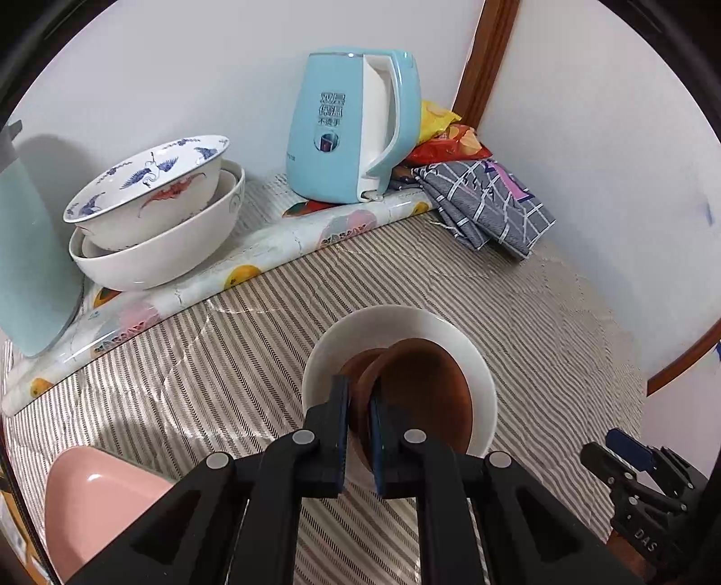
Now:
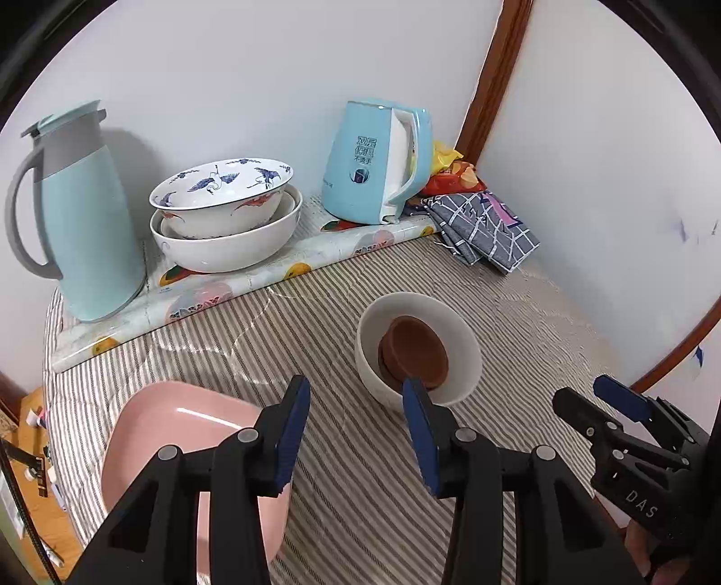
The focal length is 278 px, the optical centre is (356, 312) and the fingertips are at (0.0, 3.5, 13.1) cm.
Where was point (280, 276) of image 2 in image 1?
[219, 286]
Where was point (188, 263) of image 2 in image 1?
[109, 282]
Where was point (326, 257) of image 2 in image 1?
[281, 253]
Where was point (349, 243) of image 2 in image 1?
[315, 231]
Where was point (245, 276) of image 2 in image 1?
[174, 290]
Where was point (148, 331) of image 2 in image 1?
[78, 368]
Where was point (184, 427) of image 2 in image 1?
[111, 497]
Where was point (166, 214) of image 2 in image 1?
[79, 227]
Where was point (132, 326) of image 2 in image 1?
[60, 364]
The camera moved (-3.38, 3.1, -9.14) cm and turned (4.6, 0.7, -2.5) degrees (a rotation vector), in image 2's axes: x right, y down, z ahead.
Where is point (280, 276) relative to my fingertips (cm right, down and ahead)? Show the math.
Same point in image 1: (219, 286)
Lens distortion: too large to triangulate
Depth by eye ≈ 31.4 cm
Right of the camera ≈ -8.8 cm
Down from the camera ≈ -4.2 cm
Offset = (right, down, depth) − fingertips = (-8.8, -4.2, 31.4) − (0.0, 3.5, 13.1) = (-8.8, -7.7, 18.3) cm
If I closed now, would that point be between the fingertips? no
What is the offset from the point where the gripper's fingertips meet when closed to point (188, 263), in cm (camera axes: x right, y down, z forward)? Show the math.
Same point in image 1: (109, 282)
Lens distortion: too large to triangulate
Depth by eye ≈ 25.2 cm
Right of the camera ≈ -17.8 cm
Down from the camera ≈ -5.2 cm
Offset = (right, down, depth) − fingertips = (-17.8, -5.2, 25.2) − (0.0, 3.5, 13.1) = (-17.8, -8.7, 12.1) cm
If I closed now, would that point be between the fingertips? no
